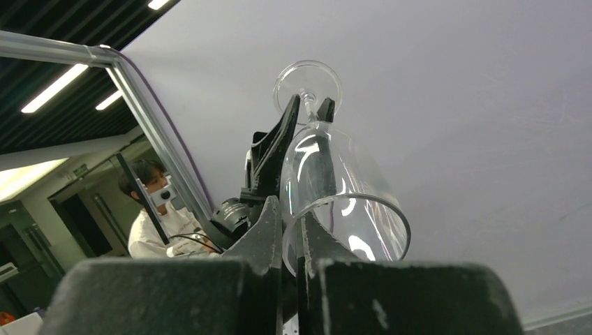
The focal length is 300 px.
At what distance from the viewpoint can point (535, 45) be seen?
53.6 centimetres

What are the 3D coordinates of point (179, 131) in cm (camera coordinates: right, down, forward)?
(-27.9, -9.0, 73.4)

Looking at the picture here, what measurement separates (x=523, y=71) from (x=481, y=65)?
73 mm

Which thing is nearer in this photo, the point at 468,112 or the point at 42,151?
the point at 468,112

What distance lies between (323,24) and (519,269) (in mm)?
656

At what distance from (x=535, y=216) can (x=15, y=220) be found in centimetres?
636.7

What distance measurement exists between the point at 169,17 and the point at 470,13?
612 mm

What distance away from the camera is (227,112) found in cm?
69.2

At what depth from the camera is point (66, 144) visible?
4.203 meters

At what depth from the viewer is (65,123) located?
3.658m

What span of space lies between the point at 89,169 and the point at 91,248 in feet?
4.387

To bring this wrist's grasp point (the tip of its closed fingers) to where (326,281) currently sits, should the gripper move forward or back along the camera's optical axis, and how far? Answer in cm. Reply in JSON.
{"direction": "back", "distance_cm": 11.4}

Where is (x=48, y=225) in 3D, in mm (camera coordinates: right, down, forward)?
(-4031, 939, 4901)

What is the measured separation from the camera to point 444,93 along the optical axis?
1.928 ft

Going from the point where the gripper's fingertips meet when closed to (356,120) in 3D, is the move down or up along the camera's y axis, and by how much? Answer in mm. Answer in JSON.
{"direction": "up", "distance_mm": 118}

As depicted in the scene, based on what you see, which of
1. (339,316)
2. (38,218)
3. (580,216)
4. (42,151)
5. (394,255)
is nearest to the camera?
(339,316)

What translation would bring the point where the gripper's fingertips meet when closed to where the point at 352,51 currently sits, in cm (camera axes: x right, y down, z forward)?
(11.7, -25.1, 45.3)

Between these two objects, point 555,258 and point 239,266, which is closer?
point 239,266

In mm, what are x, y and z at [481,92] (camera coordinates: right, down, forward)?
(358, -146, 574)

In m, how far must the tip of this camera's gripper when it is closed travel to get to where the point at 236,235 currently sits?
0.211

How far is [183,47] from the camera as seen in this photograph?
675 mm

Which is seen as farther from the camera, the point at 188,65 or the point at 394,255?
the point at 188,65

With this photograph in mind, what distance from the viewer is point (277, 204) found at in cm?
13.0

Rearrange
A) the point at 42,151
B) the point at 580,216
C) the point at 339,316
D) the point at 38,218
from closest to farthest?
the point at 339,316 < the point at 580,216 < the point at 42,151 < the point at 38,218

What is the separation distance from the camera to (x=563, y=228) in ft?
1.969

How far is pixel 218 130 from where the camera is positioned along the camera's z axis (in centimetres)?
70.9

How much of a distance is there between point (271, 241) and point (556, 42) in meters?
0.687
